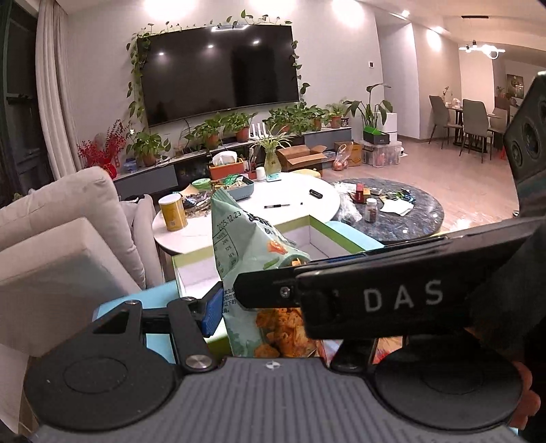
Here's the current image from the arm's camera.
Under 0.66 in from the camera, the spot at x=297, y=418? no
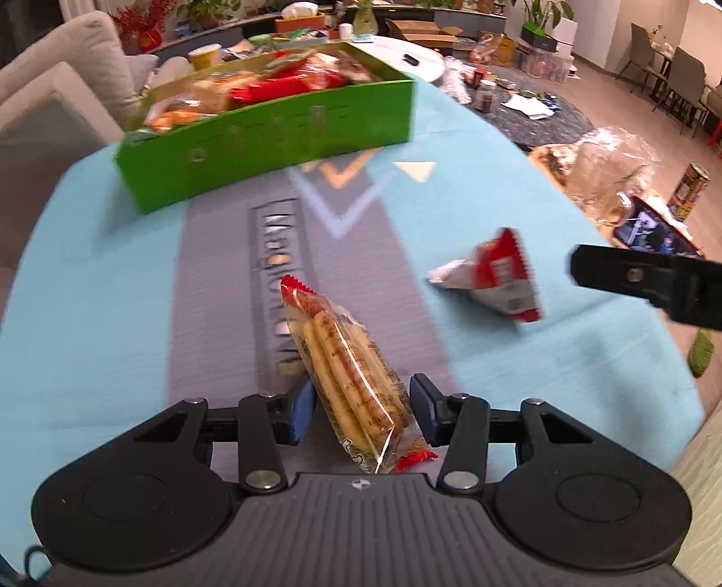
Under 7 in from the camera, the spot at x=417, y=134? no
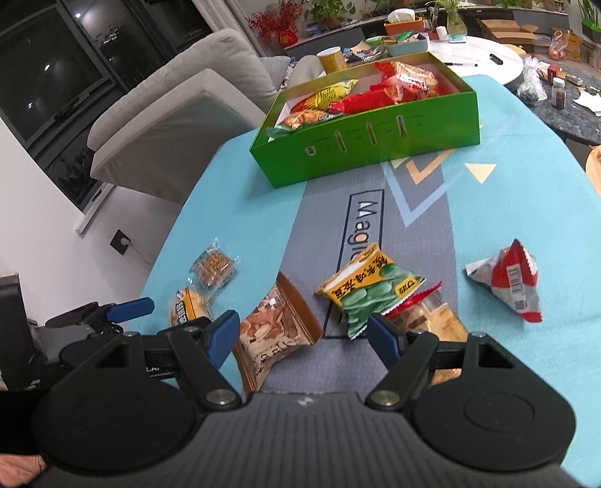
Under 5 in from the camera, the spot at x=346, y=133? no
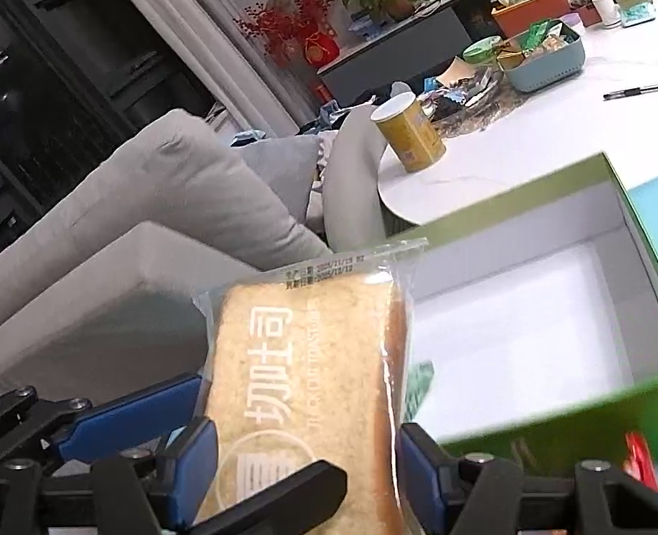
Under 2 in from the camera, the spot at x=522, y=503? no
